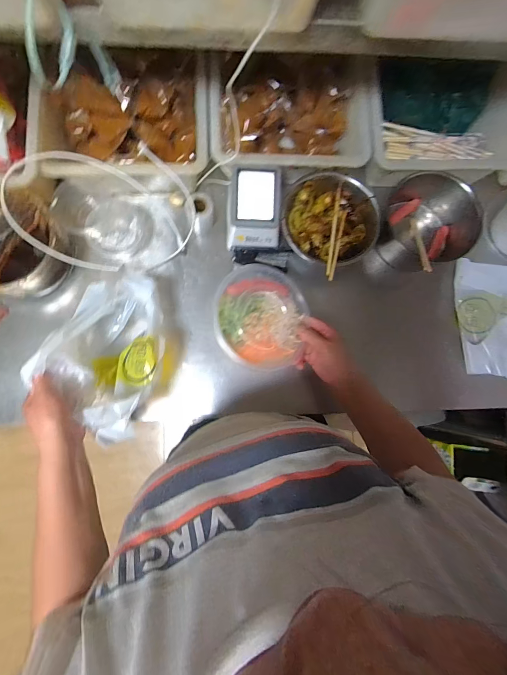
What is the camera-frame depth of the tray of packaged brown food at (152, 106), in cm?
56.7
